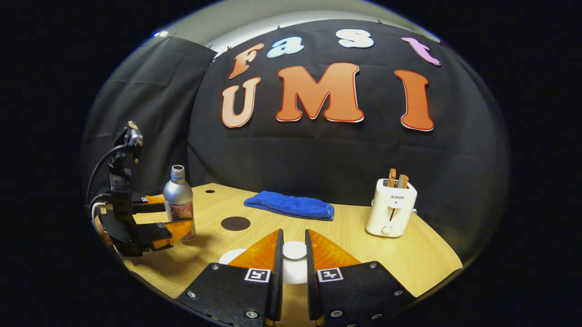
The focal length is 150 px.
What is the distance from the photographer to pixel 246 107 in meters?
0.69

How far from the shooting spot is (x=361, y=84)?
0.43m

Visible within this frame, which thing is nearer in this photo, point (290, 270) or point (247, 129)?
point (290, 270)

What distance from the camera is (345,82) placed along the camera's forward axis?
460 mm

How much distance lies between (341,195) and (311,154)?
0.24 metres

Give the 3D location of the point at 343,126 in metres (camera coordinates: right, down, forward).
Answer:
(0.194, -0.177, 0.513)

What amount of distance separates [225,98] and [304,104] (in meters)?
0.56

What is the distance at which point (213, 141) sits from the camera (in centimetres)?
80.8

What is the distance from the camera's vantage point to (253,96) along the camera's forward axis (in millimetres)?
668

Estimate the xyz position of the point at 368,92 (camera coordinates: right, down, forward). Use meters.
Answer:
(0.291, -0.324, 0.427)

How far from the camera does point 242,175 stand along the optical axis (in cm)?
75.2

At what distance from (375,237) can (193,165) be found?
3.825ft

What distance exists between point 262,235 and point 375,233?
33.1cm

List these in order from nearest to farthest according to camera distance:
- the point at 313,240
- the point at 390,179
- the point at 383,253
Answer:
the point at 313,240 → the point at 383,253 → the point at 390,179

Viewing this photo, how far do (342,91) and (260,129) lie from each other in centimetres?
42.6

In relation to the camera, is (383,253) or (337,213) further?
(337,213)

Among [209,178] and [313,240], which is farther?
[209,178]

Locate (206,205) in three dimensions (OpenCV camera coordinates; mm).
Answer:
(-369, 185, 517)

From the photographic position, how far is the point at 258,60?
648 mm

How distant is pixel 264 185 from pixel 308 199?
24.0cm

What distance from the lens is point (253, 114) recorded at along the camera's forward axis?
2.234 ft

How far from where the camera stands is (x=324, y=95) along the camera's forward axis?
513mm

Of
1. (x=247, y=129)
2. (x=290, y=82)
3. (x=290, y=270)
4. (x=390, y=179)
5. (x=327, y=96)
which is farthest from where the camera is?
(x=247, y=129)
